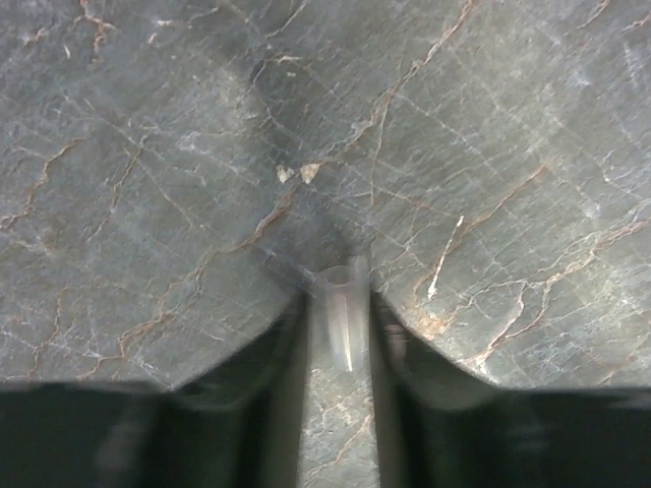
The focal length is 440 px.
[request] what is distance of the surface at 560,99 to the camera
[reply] 115 mm
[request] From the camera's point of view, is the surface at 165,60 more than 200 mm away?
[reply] no
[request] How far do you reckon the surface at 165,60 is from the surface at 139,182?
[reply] 36 mm
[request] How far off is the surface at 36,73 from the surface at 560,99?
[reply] 137 mm
